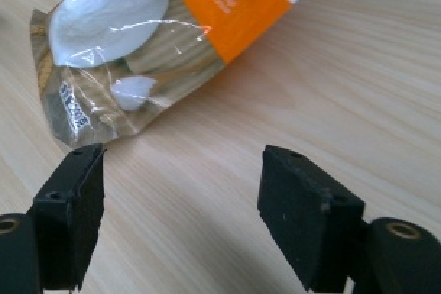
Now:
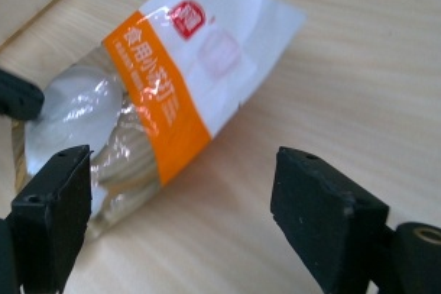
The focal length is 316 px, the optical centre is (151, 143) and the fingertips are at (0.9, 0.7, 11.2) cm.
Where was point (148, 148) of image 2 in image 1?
[200, 39]
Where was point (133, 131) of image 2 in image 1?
[182, 23]
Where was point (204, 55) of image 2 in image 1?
out of view
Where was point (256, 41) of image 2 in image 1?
out of view
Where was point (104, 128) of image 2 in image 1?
[148, 23]
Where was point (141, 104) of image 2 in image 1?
out of view
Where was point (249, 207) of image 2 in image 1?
[305, 103]
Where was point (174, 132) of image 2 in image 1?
[233, 17]
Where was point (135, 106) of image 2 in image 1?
[182, 1]
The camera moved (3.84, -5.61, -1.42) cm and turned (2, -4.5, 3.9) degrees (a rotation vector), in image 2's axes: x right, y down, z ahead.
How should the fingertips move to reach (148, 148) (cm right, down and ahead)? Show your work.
Match in image 1: (200, 39)
Lens distortion: small
Without the rotation = (200, 39) rotated by (-2, 4.5, -3.9) degrees = (218, 46)
Parallax in y = 46 − 148 = -102 px
Pixels from centre = 46 − 143 = -97 px
Depth = (focal length × move down − pixels from centre × move ahead) ÷ parallax = (316 × (-5.61) − (-97) × (-1.42)) ÷ (-102) = (-1772.76 − 137.74) ÷ (-102) = -1910.5 ÷ (-102) = 18.7 cm
Right of the camera = (x − centre x) × depth ÷ focal length = (148 − 151) × 18.7 ÷ 316 = -0.2 cm
Down from the camera = (y − centre y) × depth ÷ focal length = (148 − 143) × 18.7 ÷ 316 = 0.3 cm
Offset = (right, down, depth) − fingertips = (-0.2, 0.3, 18.7) − (0.9, 0.7, 11.2) = (-1.1, -0.4, 7.5) cm
Between the fingers? no
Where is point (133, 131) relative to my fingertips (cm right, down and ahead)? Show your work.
Match in image 1: (182, 23)
Lens distortion: small
Without the rotation = (182, 23) rotated by (-2, 4.5, -3.9) degrees = (199, 32)
Parallax in y = 32 − 131 = -99 px
Pixels from centre = 32 − 143 = -111 px
Depth = (focal length × move down − pixels from centre × move ahead) ÷ parallax = (316 × (-5.61) − (-111) × (-1.42)) ÷ (-99) = (-1772.76 − 157.62) ÷ (-99) = -1930.38 ÷ (-99) = 19.5 cm
Right of the camera = (x − centre x) × depth ÷ focal length = (133 − 151) × 19.5 ÷ 316 = -1.1 cm
Down from the camera = (y − centre y) × depth ÷ focal length = (131 − 143) × 19.5 ÷ 316 = -0.7 cm
Offset = (right, down, depth) − fingertips = (-1.1, -0.7, 19.5) − (0.9, 0.7, 11.2) = (-2.0, -1.4, 8.3) cm
Between the fingers? no
